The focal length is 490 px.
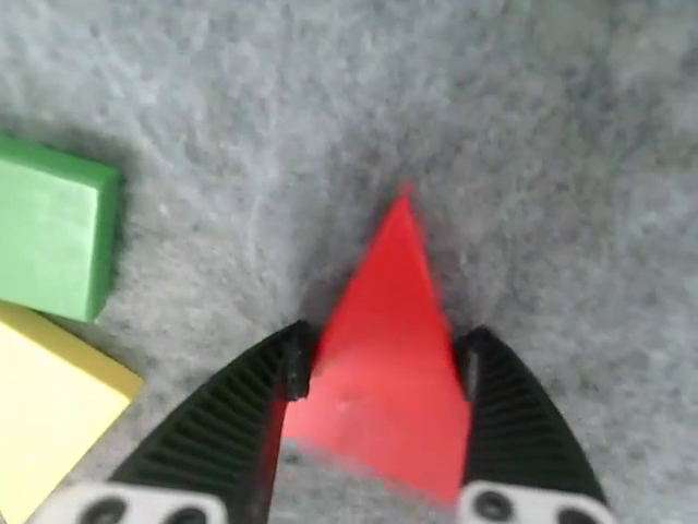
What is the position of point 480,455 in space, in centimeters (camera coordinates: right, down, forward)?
(2.3, 3.3, 8.4)

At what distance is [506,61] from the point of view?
8.8 centimetres

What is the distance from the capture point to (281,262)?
10.9cm

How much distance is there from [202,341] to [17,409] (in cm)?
5.0

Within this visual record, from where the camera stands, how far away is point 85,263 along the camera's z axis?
0.101 meters

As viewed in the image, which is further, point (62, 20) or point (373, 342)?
point (373, 342)

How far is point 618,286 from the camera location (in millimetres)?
107

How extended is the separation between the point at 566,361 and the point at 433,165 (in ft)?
0.193

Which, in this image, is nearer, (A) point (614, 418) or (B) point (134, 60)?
(B) point (134, 60)

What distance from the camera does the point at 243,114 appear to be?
0.311 feet

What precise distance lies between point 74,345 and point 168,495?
6.1cm

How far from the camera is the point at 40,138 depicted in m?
0.100

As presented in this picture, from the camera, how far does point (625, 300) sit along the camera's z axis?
109 millimetres

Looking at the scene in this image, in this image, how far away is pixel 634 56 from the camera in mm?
86

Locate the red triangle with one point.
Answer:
(392, 273)

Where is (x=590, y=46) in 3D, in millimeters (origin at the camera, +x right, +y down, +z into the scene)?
(43, -36, 86)

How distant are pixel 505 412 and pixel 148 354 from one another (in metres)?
0.085
